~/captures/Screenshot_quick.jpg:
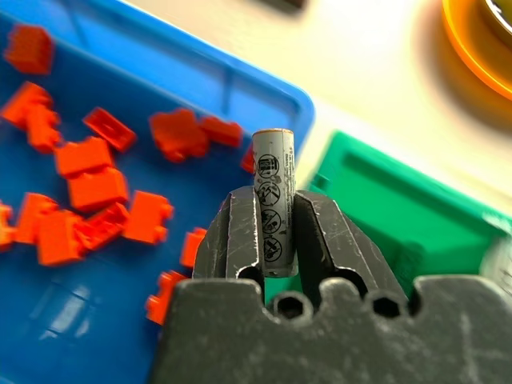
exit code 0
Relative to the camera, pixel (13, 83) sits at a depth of nine inches.
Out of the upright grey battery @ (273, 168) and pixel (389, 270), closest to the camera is pixel (389, 270).
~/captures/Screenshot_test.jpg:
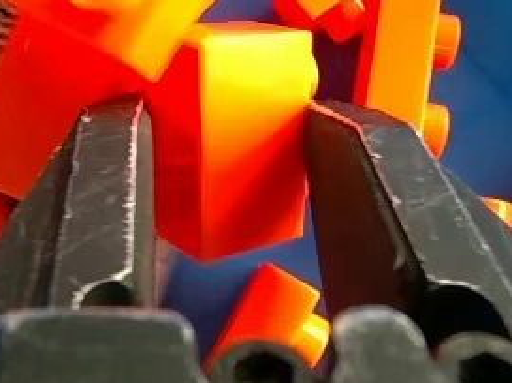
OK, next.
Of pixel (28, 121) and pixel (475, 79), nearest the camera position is pixel (28, 121).
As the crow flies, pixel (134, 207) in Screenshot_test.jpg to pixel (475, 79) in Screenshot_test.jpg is three inches.
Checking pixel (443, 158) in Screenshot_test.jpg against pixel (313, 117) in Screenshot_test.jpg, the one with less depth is pixel (313, 117) in Screenshot_test.jpg.
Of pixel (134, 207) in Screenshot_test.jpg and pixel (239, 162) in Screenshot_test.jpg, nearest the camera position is pixel (134, 207) in Screenshot_test.jpg.
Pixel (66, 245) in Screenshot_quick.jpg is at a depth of eight inches.
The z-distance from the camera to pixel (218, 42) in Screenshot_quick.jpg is eleven inches.
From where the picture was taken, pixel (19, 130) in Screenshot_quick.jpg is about nine inches away.
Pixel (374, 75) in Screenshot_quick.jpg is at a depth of twelve inches.
